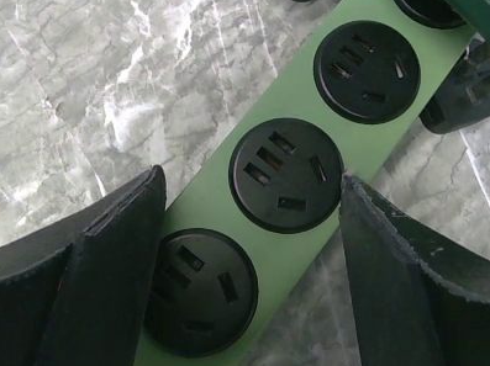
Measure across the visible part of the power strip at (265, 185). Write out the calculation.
True size ≈ 4.5 cm
Endpoints: (216, 150), (331, 233)
Size in the image = √((331 - 216)² + (233 - 150)²) = 142 px
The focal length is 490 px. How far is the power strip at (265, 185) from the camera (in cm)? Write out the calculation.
Depth = focal length × true size / size in the image = 490 × 4.5 / 142 = 15.5 cm
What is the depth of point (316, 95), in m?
0.162
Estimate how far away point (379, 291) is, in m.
0.100
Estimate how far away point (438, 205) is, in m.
0.199
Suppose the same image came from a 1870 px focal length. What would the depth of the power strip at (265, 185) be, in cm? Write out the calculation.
Depth = focal length × true size / size in the image = 1870 × 4.5 / 142 = 59.3 cm
